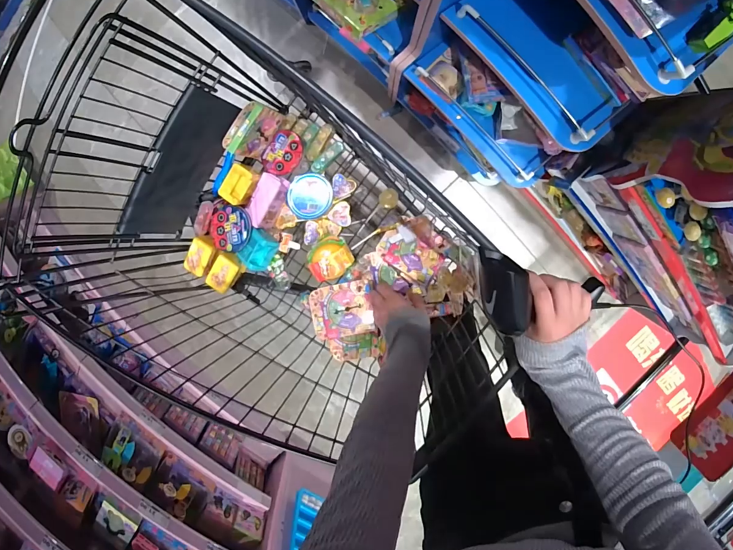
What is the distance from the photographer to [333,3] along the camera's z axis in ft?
2.03

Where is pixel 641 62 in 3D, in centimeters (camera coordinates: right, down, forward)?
(27.5, -24.5, 27.9)

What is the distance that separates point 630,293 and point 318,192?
1071 mm

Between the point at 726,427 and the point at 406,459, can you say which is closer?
the point at 406,459

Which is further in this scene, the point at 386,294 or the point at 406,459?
the point at 386,294

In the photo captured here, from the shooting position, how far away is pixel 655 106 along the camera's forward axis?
55.8 cm

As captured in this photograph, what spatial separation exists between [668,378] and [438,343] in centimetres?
146.9

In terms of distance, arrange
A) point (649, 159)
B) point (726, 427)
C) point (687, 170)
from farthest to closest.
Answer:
point (726, 427)
point (649, 159)
point (687, 170)

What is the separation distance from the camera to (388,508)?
0.28m

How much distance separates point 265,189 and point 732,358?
1.14 metres

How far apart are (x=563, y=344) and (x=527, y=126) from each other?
1.865ft

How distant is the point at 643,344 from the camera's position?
1.28m

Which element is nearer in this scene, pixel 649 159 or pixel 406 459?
pixel 406 459

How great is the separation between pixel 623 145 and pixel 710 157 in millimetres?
256

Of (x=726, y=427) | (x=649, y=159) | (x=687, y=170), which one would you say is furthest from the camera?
(x=726, y=427)

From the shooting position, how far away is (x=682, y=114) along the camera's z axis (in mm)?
452

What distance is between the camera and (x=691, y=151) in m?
0.39

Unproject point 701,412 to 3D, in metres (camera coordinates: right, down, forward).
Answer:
(0.872, 0.354, 0.651)

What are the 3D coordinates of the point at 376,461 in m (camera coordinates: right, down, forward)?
(0.004, 0.186, 0.349)

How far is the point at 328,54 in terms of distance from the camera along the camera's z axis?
1.05 meters

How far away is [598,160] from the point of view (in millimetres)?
621

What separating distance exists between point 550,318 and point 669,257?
443 mm

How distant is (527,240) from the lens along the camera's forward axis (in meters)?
1.23
